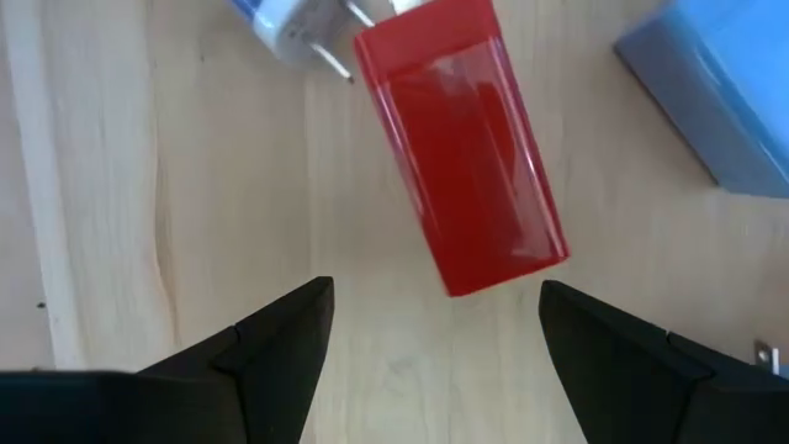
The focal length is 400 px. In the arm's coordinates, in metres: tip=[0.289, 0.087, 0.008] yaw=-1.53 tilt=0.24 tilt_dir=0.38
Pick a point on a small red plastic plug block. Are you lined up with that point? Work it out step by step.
Small red plastic plug block: pixel (432, 53)
Spot straight below the gripper: (434, 281)
Offset right in the image ≈ -0.002 m
Offset up in the image ≈ 0.055 m
Image right, in the arm's axes = (cos(yaw), sin(yaw)) = (cos(-1.53), sin(-1.53)) = (0.041, -0.999)
Image up, in the arm's axes = (-sin(yaw), cos(yaw)) = (0.999, 0.041)
Move = offset right * image right + offset up * image up = -0.002 * (0.041, -0.999) + 0.055 * (0.999, 0.041) = (0.055, 0.004) m
Target = tip + move = (0.289, 0.087) + (0.055, 0.004) = (0.344, 0.091) m
Distance to move = sqrt(0.055^2 + 0.004^2) = 0.055 m
Lined up (within 0.02 m)? 0.055 >= 0.02, so no
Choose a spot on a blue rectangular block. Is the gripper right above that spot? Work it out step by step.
Blue rectangular block: pixel (705, 53)
Spot straight below the gripper: (434, 281)
Offset right in the image ≈ 0.057 m
Offset up in the image ≈ 0.059 m
Image right, in the arm's axes = (cos(yaw), sin(yaw)) = (cos(-1.53), sin(-1.53)) = (0.041, -0.999)
Image up, in the arm's axes = (-sin(yaw), cos(yaw)) = (0.999, 0.041)
Move = offset right * image right + offset up * image up = 0.057 * (0.041, -0.999) + 0.059 * (0.999, 0.041) = (0.061, -0.055) m
Target = tip + move = (0.289, 0.087) + (0.061, -0.055) = (0.350, 0.032) m
Distance to move = sqrt(0.061^2 + (-0.055)^2) = 0.082 m
Lined up (within 0.02 m)? 0.082 >= 0.02, so no
